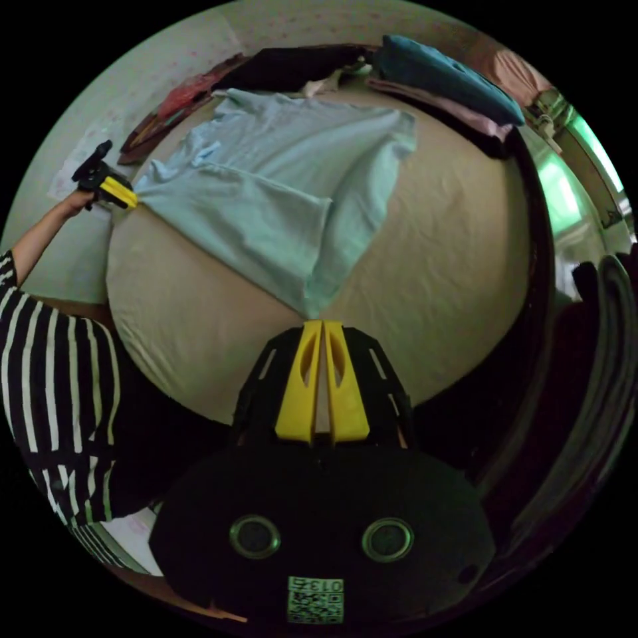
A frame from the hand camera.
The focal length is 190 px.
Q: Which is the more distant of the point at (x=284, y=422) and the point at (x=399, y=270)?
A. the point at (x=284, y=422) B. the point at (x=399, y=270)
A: B
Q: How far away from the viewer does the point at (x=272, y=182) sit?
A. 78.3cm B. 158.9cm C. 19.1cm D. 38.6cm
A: C
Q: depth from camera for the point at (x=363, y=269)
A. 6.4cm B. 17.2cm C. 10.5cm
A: B
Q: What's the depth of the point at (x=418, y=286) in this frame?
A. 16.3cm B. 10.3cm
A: A
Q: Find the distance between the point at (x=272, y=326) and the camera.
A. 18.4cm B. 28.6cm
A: A
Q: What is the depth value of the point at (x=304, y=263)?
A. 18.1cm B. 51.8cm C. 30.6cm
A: A
